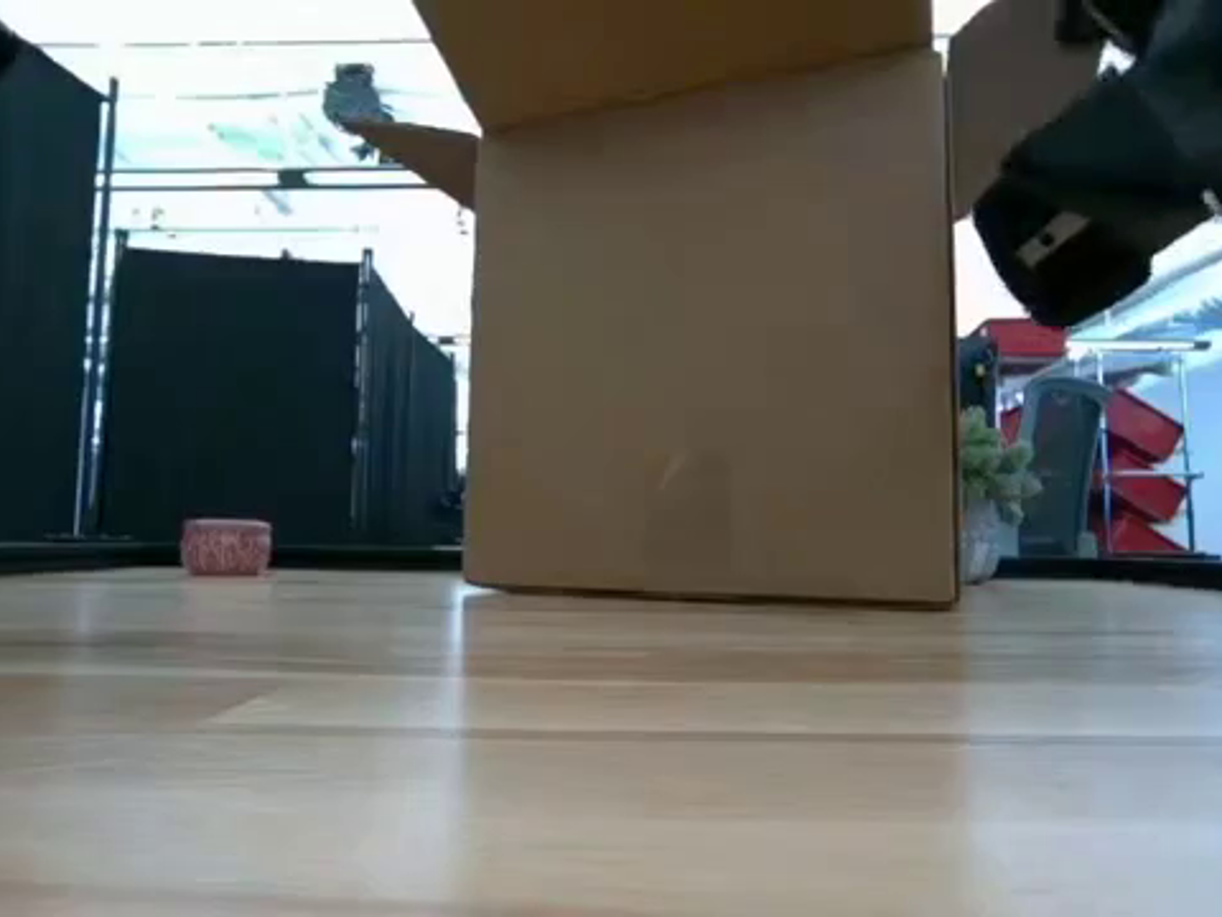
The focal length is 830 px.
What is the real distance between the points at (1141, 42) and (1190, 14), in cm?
6.0
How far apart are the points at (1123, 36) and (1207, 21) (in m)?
0.064
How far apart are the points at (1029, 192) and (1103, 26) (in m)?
0.107
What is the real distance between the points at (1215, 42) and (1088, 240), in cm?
9.4
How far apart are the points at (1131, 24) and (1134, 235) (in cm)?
8.3
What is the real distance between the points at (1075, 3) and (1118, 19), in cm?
1.5
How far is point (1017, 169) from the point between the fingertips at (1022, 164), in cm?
0.2
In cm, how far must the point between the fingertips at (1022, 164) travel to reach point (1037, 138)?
0.7
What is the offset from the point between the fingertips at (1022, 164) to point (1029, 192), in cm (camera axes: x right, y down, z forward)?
0.4, 0.6, 0.4
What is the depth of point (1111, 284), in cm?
29.8
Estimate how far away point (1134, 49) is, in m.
0.285
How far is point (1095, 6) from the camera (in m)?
0.285
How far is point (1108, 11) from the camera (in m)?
0.283
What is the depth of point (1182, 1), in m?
0.236
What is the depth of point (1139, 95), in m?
0.224
